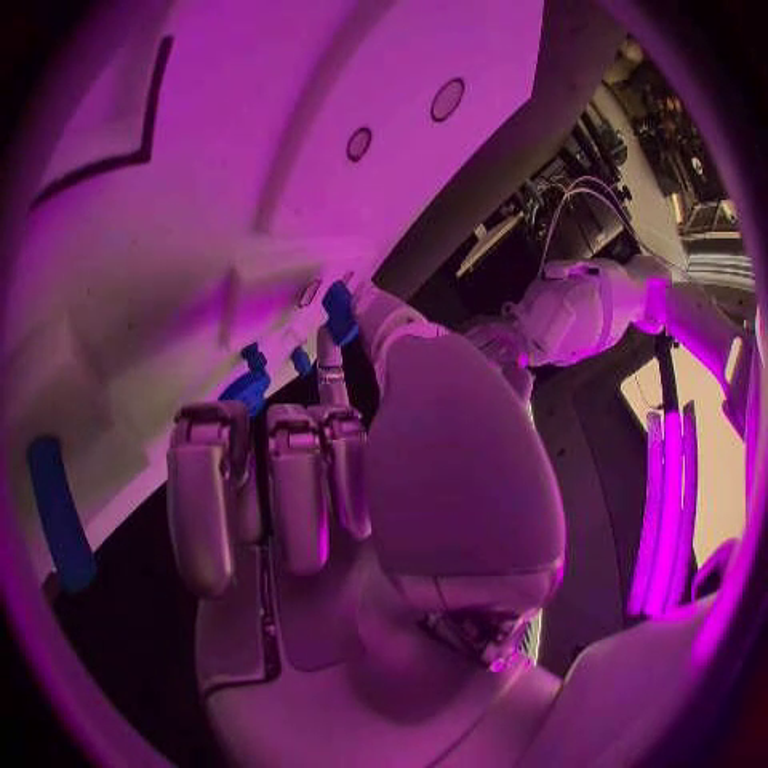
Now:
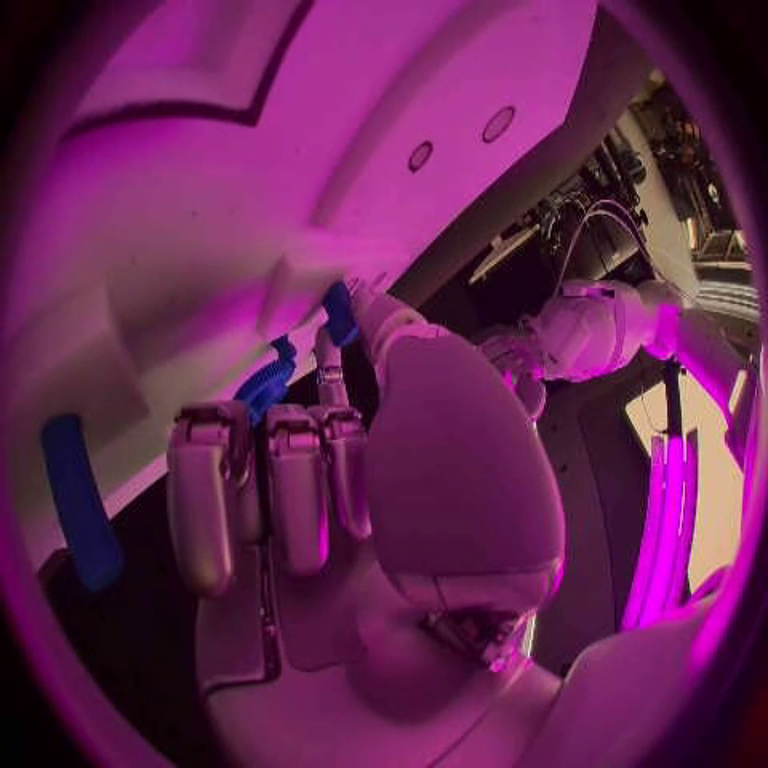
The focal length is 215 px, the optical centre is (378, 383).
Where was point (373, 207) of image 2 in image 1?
[318, 204]
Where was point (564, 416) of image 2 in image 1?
[559, 401]
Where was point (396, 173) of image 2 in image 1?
[334, 166]
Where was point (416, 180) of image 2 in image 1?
[361, 170]
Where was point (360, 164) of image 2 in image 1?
[291, 163]
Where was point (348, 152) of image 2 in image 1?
[279, 155]
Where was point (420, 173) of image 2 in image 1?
[363, 163]
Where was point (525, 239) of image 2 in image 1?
[510, 227]
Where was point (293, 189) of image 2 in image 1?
[228, 201]
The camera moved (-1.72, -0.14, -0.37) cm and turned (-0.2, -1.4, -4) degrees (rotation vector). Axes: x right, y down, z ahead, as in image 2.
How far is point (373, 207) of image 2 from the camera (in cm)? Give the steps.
Match in image 1: (318, 204)
Lens distortion: too large to triangulate
Depth by eye ≈ 8.2 cm
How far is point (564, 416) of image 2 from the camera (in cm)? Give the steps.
Match in image 1: (559, 401)
Lens distortion: too large to triangulate
Depth by eye ≈ 195.5 cm
